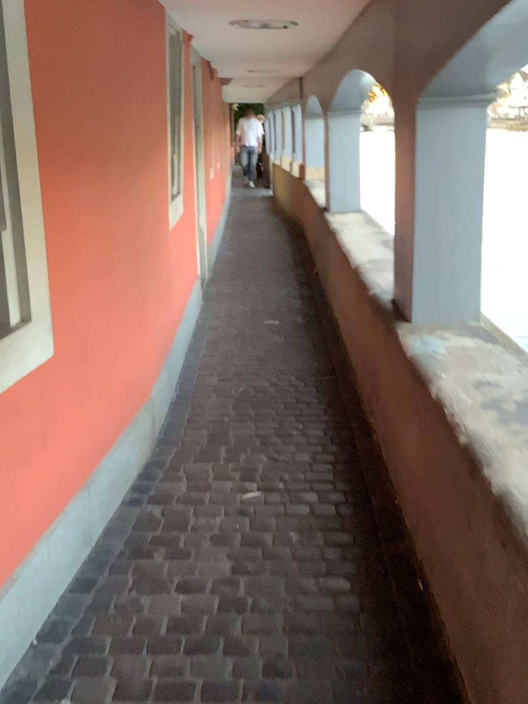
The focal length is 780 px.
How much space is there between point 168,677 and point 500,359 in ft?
4.54

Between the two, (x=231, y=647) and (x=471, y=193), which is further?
(x=471, y=193)

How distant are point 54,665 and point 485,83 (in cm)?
224

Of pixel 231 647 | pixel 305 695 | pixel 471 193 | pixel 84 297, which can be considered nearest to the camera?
pixel 305 695

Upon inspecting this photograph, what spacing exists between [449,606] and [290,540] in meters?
0.72

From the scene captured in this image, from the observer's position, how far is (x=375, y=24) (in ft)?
10.4

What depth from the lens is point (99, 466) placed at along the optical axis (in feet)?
8.97

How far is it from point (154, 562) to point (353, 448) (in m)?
1.15

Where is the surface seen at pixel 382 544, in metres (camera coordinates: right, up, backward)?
(0.40, -0.64, -2.65)

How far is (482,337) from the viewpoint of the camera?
2.81 m

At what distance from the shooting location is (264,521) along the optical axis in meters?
2.80

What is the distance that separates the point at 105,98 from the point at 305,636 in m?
1.82

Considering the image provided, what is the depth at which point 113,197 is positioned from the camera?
274 cm

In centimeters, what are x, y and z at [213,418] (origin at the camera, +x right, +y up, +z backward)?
(-24, -31, -372)

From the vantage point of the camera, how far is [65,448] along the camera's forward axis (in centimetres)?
243

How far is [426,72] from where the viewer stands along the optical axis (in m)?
2.61

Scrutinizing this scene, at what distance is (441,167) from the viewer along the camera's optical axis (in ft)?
9.87

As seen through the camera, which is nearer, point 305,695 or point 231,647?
point 305,695

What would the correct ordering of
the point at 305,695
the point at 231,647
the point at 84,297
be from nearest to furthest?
the point at 305,695 → the point at 231,647 → the point at 84,297

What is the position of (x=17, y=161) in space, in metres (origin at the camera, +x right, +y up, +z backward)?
(-0.63, 0.49, -1.99)

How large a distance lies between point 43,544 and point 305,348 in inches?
104

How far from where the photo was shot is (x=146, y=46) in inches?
118
